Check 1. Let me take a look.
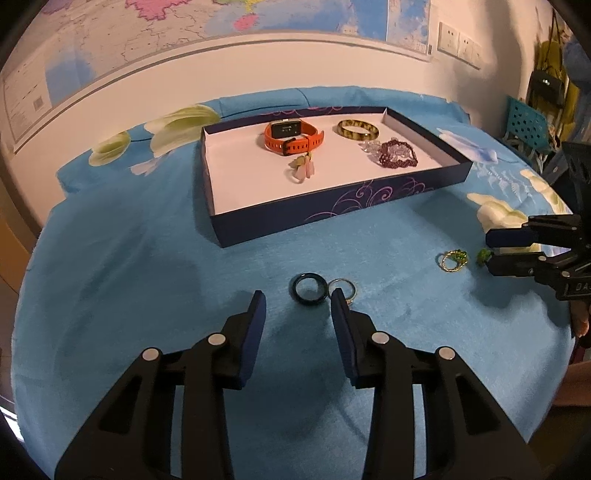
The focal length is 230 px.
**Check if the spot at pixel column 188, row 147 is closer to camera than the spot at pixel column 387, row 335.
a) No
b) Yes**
a)

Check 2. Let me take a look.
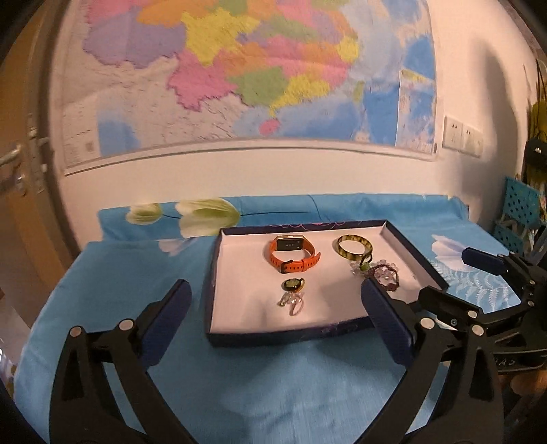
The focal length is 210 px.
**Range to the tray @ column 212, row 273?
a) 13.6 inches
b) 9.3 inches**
b)

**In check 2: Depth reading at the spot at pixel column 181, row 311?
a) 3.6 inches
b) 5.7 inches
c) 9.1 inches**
a)

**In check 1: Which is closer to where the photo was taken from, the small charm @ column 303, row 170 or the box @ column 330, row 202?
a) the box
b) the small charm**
a)

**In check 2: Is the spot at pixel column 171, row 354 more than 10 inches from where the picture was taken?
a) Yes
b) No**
b)

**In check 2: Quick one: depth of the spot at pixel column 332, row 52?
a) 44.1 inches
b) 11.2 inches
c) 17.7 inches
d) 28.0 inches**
b)

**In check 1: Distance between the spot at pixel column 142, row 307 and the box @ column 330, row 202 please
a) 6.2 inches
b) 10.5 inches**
a)

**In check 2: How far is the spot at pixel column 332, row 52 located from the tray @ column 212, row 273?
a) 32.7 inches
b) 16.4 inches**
b)

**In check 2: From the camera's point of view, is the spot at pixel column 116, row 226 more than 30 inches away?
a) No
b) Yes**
a)

